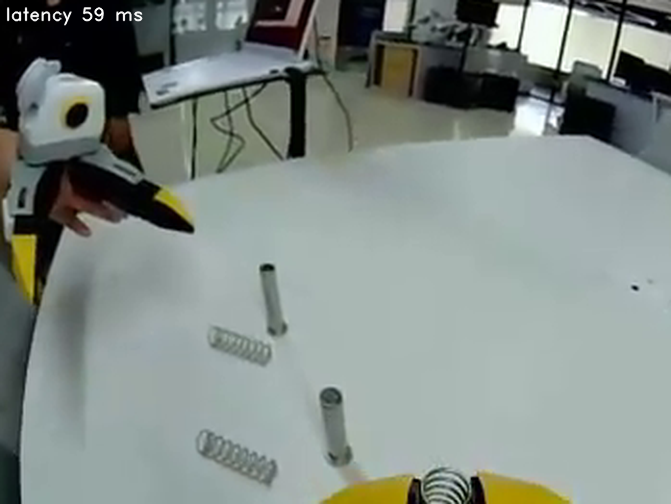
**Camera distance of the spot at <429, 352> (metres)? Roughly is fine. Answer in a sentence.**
The spot at <429, 352> sits about 0.3 metres away.

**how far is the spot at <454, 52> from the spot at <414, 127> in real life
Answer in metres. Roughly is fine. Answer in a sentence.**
The distance is about 1.6 metres.

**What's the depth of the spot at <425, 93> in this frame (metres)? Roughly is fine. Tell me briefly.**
Somewhere near 4.7 metres.

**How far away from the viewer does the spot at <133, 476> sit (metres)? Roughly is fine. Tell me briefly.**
Roughly 0.2 metres from the viewpoint.

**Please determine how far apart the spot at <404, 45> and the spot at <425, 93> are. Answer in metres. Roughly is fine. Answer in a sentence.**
It's about 0.7 metres.

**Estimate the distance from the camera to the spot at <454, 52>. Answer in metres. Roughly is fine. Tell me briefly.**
Looks like 4.5 metres.

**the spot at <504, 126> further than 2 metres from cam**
Yes.

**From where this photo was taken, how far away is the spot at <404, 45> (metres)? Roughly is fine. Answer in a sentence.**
It's about 4.5 metres away.

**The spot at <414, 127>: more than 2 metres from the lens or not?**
Yes.

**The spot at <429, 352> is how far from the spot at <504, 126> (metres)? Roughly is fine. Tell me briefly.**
About 4.4 metres apart.

